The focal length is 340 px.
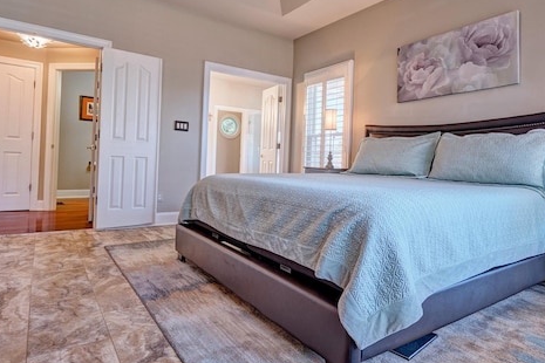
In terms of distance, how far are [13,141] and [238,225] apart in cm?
505

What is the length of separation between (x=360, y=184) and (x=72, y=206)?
5544mm

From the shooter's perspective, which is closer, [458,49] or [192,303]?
[192,303]

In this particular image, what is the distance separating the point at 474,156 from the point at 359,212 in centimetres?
154

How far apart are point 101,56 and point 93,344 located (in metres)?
3.39

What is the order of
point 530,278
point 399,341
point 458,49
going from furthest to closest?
point 458,49, point 530,278, point 399,341

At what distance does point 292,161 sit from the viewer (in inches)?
211

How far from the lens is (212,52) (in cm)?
467

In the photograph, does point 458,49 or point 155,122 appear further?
point 155,122

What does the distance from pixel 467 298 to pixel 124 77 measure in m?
4.01

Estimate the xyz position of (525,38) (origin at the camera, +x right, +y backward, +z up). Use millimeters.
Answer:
(2102, -2550, 1190)

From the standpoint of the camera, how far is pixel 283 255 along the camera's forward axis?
169 cm

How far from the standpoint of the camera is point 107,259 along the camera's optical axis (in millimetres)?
2968

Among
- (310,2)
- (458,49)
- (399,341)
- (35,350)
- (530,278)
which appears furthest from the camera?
(310,2)

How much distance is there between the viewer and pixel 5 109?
546 centimetres

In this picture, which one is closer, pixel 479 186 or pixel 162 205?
pixel 479 186

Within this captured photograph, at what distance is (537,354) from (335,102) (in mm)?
3592

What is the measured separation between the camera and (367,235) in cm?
121

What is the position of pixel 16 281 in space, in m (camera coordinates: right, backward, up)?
(-1.62, -2.46, -0.63)

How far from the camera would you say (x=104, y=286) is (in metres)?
2.36

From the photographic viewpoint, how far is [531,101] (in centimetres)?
255

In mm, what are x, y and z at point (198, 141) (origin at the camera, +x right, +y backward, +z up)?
(-959, -4673, 550)

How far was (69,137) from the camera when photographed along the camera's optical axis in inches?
269
